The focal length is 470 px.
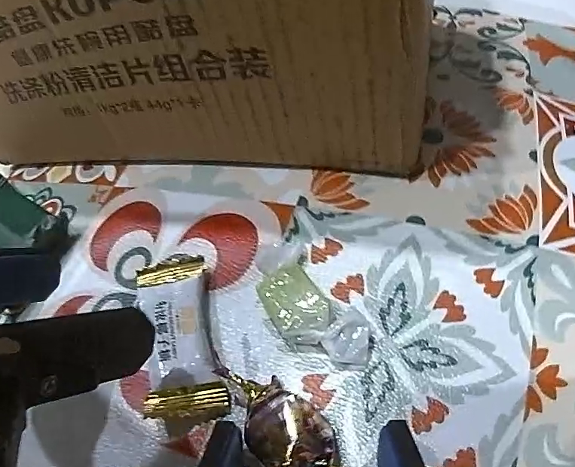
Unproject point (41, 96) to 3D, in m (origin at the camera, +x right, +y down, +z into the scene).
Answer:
(-0.110, -0.066, 0.182)

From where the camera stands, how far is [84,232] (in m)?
0.195

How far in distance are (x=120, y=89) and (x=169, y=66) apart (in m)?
0.028

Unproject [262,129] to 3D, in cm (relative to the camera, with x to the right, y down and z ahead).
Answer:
(-1.0, -4.0, 17.4)

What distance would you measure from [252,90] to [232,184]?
47mm

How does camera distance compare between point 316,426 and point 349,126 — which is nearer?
point 316,426

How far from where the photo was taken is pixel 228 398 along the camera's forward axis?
13.3 cm

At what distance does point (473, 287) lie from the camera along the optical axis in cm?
14.4

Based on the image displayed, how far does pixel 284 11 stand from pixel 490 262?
10.5cm

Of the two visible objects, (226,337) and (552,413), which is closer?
(552,413)

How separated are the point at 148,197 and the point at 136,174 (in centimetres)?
2.0

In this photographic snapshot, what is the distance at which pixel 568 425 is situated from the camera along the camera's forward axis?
0.110 meters

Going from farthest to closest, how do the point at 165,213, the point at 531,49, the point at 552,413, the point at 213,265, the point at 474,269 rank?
1. the point at 531,49
2. the point at 165,213
3. the point at 213,265
4. the point at 474,269
5. the point at 552,413

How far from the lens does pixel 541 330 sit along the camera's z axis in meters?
0.130

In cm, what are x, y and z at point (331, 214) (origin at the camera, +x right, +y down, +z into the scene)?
(1.6, -0.7, 17.3)

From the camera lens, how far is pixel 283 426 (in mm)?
117

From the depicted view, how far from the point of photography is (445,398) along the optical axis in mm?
124

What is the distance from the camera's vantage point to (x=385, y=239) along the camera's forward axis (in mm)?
162

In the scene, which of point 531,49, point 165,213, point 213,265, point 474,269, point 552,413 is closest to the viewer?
point 552,413

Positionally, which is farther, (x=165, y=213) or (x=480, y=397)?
(x=165, y=213)

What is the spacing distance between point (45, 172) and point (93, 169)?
0.037m

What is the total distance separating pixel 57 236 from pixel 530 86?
0.771 feet

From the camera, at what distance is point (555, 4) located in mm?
264
